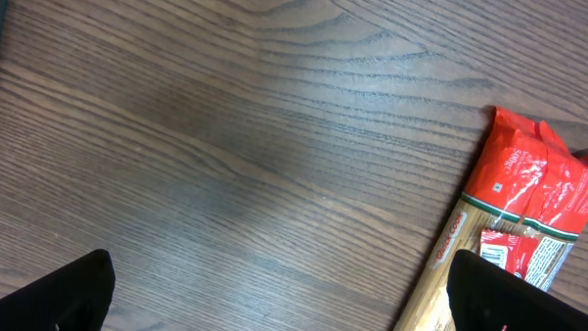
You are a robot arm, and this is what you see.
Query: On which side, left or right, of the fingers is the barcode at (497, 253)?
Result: Right.
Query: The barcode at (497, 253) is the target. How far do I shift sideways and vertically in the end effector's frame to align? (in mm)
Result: 151 millimetres to the right, 81 millimetres down.
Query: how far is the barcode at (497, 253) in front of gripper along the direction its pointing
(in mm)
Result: 92 millimetres.
